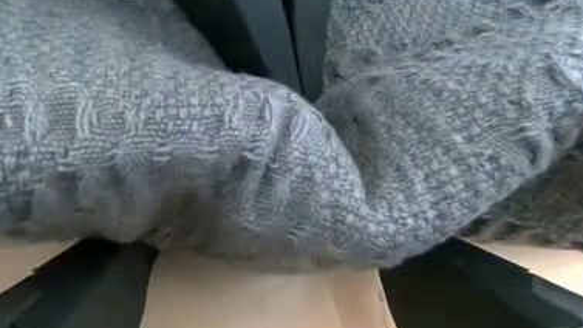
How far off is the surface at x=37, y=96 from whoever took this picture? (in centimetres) 7.1 centimetres
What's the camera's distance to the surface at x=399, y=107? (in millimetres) 94 millimetres
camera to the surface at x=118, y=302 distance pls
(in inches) 3.0 inches
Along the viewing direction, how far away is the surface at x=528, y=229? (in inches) 4.4 inches
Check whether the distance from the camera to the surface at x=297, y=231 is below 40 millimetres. No
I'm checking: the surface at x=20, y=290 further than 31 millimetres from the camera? Yes
